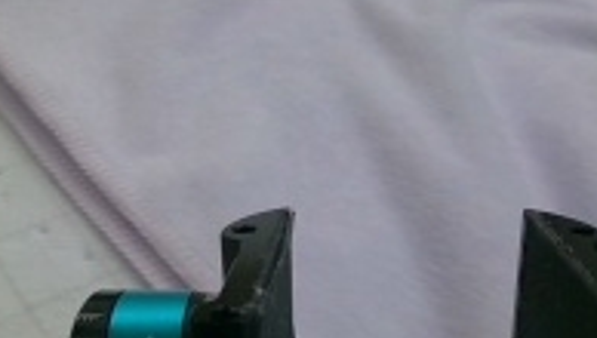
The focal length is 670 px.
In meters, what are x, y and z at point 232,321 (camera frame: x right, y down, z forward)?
(-0.007, 0.017, 0.072)

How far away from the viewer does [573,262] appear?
3.31 inches

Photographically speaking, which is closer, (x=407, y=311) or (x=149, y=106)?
(x=407, y=311)

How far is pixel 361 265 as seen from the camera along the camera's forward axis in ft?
0.59

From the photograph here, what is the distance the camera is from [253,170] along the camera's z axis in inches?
7.98

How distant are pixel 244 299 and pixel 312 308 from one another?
0.10 m

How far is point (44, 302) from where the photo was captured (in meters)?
0.16

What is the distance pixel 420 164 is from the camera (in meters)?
0.22

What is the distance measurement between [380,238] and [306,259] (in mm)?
24

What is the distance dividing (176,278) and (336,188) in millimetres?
59

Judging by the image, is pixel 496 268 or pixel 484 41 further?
pixel 484 41

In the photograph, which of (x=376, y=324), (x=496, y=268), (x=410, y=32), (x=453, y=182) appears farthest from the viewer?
(x=410, y=32)

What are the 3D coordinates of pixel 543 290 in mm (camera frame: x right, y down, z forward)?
(35, 17, 93)

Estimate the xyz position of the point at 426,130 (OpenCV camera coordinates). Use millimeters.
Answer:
(45, -13, 233)

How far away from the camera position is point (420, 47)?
0.28 metres

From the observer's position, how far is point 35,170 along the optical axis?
0.619 ft

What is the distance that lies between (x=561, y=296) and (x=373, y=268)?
96 mm

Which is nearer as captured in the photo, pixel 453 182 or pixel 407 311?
pixel 407 311

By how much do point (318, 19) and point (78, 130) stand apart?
0.12 metres

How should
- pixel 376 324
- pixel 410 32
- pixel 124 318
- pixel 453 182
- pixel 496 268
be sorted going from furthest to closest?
pixel 410 32 > pixel 453 182 > pixel 496 268 > pixel 376 324 > pixel 124 318

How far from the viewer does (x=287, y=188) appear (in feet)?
0.65

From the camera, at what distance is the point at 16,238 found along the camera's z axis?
0.557 ft

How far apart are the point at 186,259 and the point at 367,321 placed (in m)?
0.05
